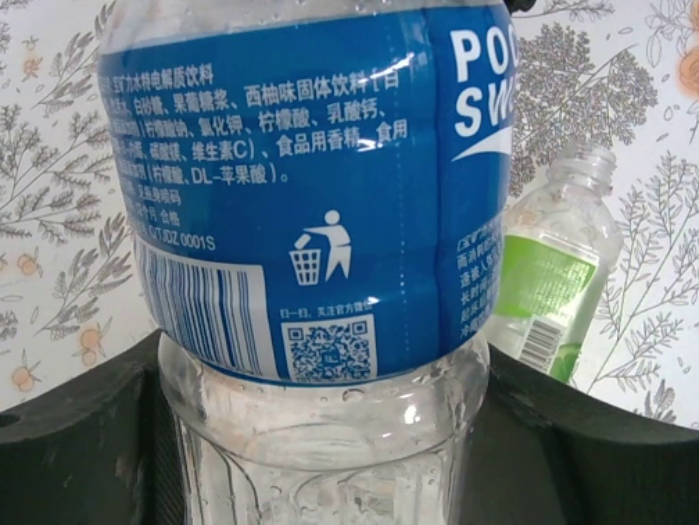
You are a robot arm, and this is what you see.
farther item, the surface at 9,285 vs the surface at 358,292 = The surface at 9,285.
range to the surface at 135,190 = 75 millimeters.
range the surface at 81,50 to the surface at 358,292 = 352 millimeters.
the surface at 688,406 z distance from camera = 314 millimeters.
